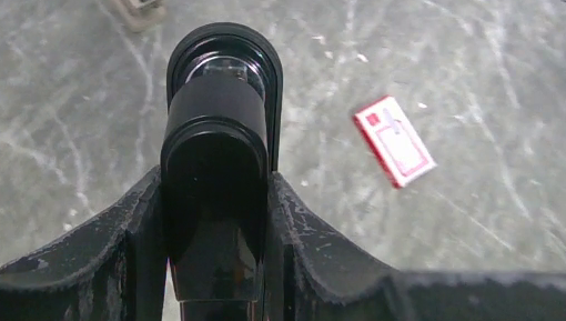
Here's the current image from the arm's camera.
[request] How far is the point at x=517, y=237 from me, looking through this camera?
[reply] The depth is 0.428 m.
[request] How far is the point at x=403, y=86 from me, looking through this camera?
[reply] The depth is 0.434 m.
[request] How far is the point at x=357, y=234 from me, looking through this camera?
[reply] The depth is 0.388 m.
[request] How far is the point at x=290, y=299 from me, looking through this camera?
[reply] The depth is 0.098 m.
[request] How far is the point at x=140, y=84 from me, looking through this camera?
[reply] The depth is 0.366 m.
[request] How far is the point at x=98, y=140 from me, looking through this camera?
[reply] The depth is 0.348 m.
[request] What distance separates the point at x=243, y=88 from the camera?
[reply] 0.138 m from the camera.
